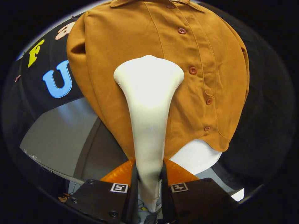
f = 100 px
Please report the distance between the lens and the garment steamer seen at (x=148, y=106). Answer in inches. The camera is 4.4 in from the garment steamer seen at (x=148, y=106).
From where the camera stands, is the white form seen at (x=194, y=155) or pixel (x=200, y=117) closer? Pixel (x=200, y=117) sits closer.
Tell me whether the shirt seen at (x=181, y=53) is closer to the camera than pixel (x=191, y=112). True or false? true
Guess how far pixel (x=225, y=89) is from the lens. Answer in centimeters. Maybe 17.5 cm.
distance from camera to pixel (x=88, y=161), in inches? I'd say 4.4 in.
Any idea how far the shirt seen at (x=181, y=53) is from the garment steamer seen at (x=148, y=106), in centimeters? 13.1 cm or so.
